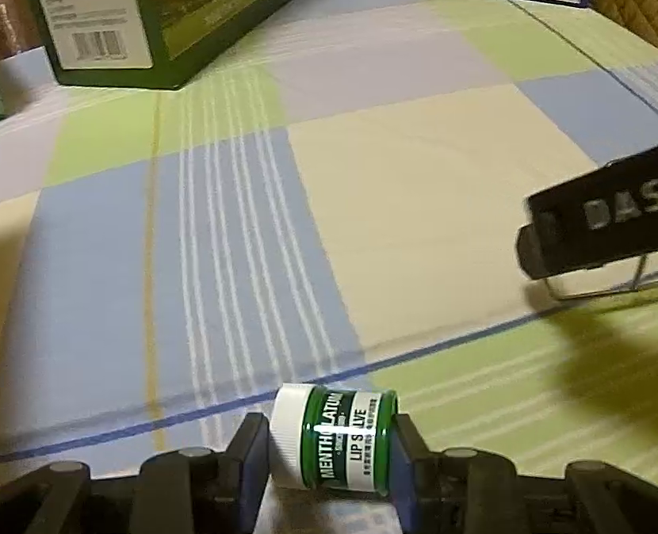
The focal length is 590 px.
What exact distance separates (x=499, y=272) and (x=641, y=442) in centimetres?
9.1

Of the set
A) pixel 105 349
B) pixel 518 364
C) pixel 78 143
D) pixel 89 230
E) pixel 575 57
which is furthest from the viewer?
pixel 575 57

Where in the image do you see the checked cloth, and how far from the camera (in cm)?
[426, 160], 29.5 cm

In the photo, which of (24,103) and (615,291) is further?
(24,103)

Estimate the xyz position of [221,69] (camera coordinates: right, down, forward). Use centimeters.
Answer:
(-7.7, -14.2, 40.4)

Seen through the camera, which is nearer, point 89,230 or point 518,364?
point 518,364

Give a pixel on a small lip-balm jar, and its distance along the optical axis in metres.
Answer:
(335, 445), 0.144 metres

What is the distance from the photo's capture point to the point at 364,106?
34.1 centimetres

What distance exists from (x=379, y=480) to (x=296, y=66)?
316mm

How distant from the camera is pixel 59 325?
234mm

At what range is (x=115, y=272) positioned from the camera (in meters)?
0.25

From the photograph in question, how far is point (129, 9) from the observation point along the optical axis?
1.148 ft

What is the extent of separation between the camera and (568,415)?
0.18 m

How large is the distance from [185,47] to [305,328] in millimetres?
256

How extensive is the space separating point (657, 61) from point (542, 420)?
32.6cm

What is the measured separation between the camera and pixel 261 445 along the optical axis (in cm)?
13.5

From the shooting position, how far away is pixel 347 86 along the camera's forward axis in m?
0.36

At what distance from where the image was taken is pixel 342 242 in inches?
10.07

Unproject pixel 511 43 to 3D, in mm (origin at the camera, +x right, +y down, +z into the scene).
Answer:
(133, -164, 398)
